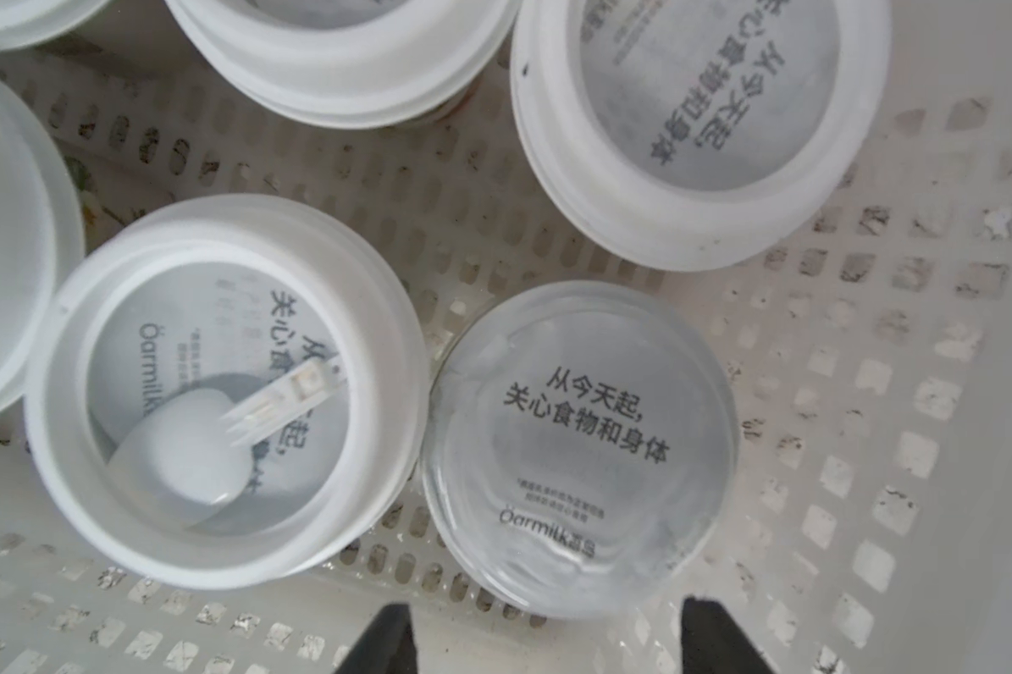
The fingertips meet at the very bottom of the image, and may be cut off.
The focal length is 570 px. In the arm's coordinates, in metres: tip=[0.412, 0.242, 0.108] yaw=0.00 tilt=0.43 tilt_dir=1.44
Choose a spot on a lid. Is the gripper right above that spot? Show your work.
Lid: at (579, 443)
Where the gripper would land: (531, 551)
Gap right in the picture ≈ 0.011 m
Gap up in the picture ≈ 0.022 m
Picture right, in the arm's axes = (cos(yaw), sin(yaw)) = (cos(0.00), sin(0.00)) = (1.000, 0.000)
Picture up, in the arm's axes = (-sin(yaw), cos(yaw)) = (0.000, 1.000)
Move = gap right × picture right + gap up × picture up = 0.011 × (1.000, 0.000) + 0.022 × (0.000, 1.000) = (0.011, 0.022) m
Target = tip + move = (0.412, 0.242) + (0.011, 0.022) = (0.423, 0.264) m
Distance to move = √(0.011² + 0.022²) = 0.025 m
Lined up (within 0.02 m)? 0.025 ≥ 0.02, so no
